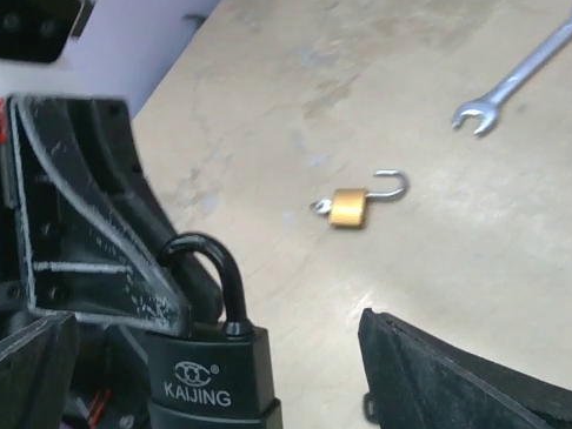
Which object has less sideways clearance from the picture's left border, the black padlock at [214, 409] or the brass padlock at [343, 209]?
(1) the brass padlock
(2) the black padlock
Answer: 2
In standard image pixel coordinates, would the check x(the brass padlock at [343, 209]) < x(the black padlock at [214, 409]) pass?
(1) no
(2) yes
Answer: 1
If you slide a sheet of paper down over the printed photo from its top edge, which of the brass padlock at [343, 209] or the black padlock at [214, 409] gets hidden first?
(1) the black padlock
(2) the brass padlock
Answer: 2
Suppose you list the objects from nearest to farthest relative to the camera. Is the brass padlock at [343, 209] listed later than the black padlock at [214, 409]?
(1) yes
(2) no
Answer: 1
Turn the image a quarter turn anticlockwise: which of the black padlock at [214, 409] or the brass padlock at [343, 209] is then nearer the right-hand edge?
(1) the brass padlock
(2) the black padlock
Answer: 2
